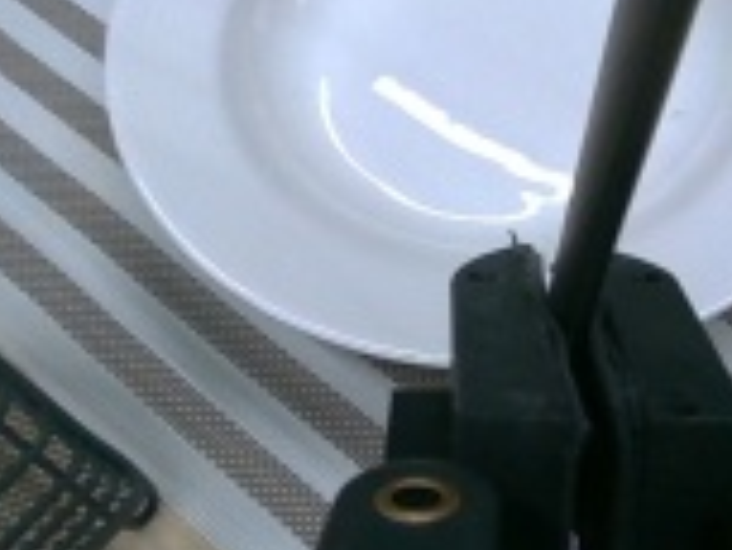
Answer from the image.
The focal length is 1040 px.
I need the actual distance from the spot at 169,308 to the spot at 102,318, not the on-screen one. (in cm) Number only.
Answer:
2
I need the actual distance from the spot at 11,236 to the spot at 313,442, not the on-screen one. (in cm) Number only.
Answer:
11
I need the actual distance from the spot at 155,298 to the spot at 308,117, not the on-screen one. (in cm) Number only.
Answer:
7
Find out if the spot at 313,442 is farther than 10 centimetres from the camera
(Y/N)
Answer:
Y
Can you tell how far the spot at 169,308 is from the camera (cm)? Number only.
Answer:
29
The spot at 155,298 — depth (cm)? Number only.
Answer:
29
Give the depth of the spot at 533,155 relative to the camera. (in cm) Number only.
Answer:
29
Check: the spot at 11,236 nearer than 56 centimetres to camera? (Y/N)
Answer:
Y
